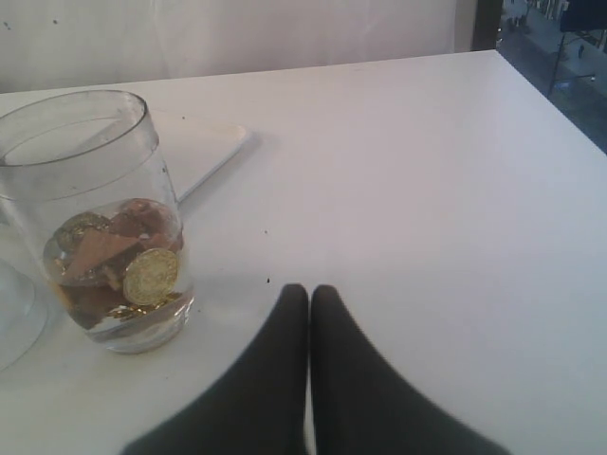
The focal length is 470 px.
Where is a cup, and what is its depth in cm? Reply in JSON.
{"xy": [87, 194], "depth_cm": 22.2}
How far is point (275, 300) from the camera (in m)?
0.330
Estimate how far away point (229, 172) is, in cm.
48.0
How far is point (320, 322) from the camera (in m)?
0.100
